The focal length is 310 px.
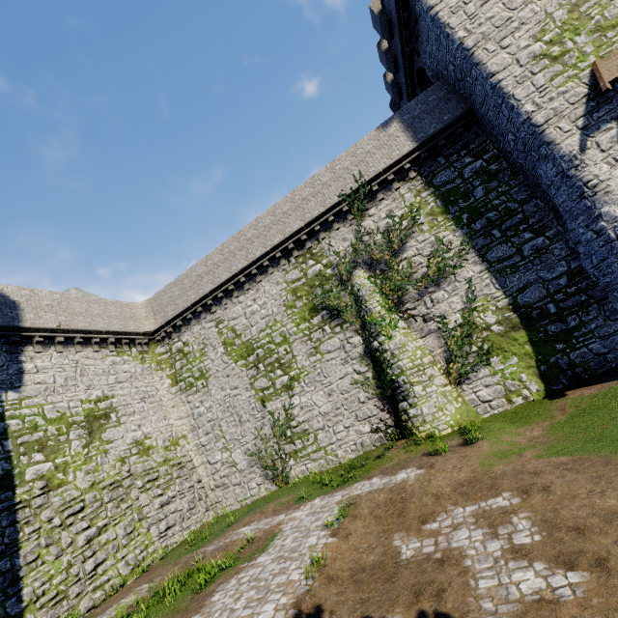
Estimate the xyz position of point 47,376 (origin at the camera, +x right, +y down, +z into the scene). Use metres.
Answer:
(-13.64, 3.51, 16.14)

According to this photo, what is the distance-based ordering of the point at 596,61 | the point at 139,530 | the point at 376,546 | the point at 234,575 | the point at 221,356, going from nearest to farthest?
the point at 376,546
the point at 234,575
the point at 596,61
the point at 139,530
the point at 221,356

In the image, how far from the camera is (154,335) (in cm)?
2298

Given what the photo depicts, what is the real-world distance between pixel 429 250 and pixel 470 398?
25.3 feet

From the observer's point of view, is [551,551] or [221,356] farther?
[221,356]

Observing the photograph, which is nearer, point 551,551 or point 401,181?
point 551,551

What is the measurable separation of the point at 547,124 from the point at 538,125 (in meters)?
0.32

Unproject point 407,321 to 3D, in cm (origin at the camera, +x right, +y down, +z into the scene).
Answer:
(523, 64, 1650)

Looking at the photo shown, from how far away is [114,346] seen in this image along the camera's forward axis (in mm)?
20359

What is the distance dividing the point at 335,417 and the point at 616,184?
15.6m

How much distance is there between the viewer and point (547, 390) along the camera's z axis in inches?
546

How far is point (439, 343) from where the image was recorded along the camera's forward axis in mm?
15766

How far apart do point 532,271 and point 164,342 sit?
23.1 metres

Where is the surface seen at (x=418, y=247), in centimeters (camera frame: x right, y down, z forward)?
(592, -331, 1669)

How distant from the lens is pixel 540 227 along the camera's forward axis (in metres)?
14.6

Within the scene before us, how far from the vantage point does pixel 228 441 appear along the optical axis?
65.4 ft

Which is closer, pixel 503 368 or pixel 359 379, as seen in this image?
pixel 503 368

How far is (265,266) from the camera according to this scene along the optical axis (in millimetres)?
19922

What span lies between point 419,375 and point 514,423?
4163mm

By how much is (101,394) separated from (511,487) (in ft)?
65.8

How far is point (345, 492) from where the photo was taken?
40.8ft

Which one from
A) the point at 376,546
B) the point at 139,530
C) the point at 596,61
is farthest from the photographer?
the point at 139,530

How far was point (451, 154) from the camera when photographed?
16562mm
